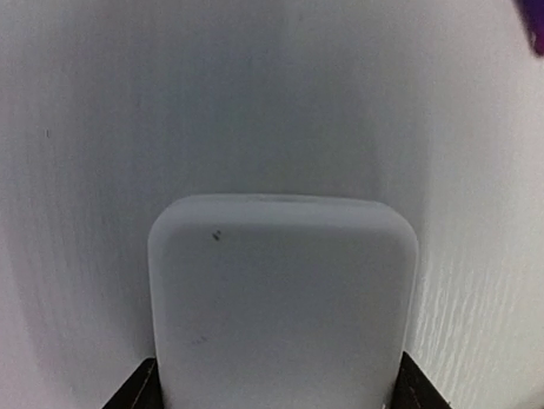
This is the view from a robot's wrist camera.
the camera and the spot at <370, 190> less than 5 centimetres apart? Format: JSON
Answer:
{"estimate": false}
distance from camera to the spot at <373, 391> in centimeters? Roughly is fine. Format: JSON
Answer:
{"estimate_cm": 8}
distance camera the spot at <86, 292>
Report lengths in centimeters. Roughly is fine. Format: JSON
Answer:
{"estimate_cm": 10}
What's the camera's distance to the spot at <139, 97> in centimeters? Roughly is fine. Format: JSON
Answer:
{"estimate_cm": 9}
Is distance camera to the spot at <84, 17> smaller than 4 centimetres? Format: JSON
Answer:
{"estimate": false}
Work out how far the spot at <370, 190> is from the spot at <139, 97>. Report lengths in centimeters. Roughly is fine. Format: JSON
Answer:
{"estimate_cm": 6}
